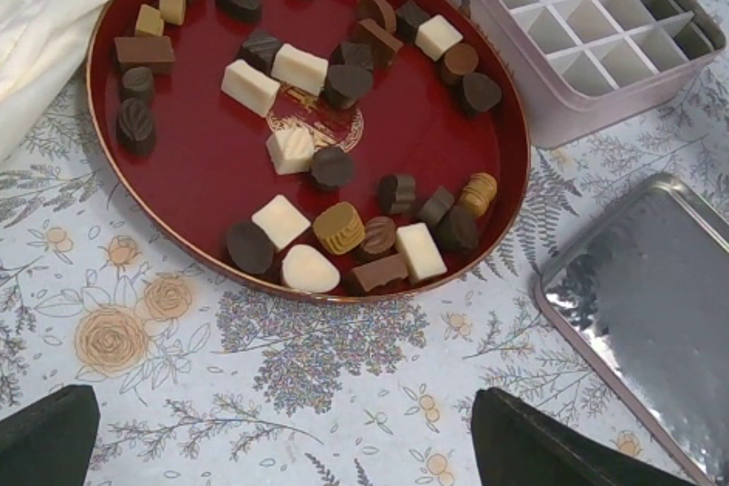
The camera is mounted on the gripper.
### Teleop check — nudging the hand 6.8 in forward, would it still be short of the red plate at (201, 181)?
yes

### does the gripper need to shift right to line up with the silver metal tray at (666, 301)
yes

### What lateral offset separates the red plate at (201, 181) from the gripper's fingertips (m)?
0.056 m to the left

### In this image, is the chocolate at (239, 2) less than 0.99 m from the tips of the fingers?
yes

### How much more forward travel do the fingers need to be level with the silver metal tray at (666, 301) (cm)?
22.6 cm

